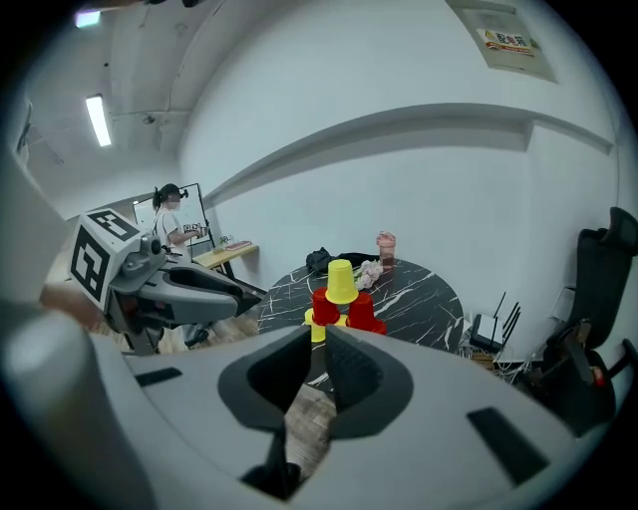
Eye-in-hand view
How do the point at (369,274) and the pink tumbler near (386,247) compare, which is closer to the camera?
the point at (369,274)
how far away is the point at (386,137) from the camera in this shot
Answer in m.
0.656 m
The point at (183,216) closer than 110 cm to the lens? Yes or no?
no
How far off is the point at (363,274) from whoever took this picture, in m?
0.602 m
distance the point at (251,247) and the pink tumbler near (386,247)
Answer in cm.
141.8 cm
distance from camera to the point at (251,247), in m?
1.611 m
